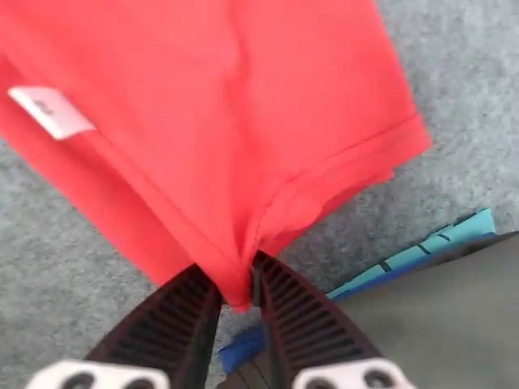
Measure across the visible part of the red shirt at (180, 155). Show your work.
Actual span ≈ 17.6 cm
Edge pixels: (20, 155), (416, 155)
Span in pixels = 416 - 20 = 396 px
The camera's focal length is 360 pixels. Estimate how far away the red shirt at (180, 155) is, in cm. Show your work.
Distance from the camera = focal length * actual span / span in pixels = 360 * 17.6 / 396 = 16.0 cm
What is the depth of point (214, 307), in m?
0.106
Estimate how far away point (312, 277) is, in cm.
20.4
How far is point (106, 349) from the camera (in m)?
0.078
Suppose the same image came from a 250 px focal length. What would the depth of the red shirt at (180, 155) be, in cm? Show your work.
Distance from the camera = focal length * actual span / span in pixels = 250 * 17.6 / 396 = 11.1 cm
